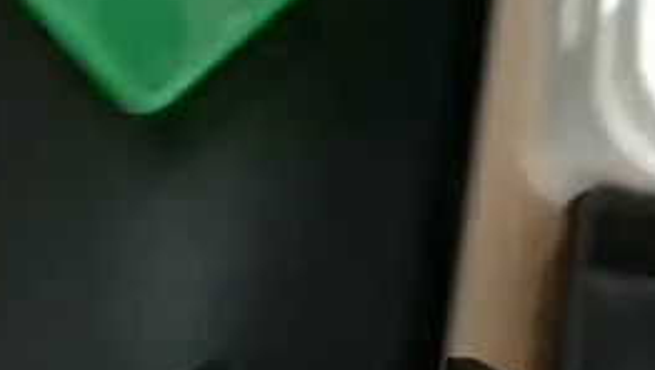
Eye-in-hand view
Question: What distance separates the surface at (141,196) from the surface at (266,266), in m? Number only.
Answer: 0.056

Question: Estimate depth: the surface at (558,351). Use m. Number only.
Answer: 0.233

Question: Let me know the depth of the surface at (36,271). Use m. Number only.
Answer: 0.309

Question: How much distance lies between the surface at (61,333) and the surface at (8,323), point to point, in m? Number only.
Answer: 0.020

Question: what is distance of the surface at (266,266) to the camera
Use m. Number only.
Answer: 0.320

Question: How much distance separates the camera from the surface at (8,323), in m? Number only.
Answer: 0.303

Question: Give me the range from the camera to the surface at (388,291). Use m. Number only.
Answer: 0.324

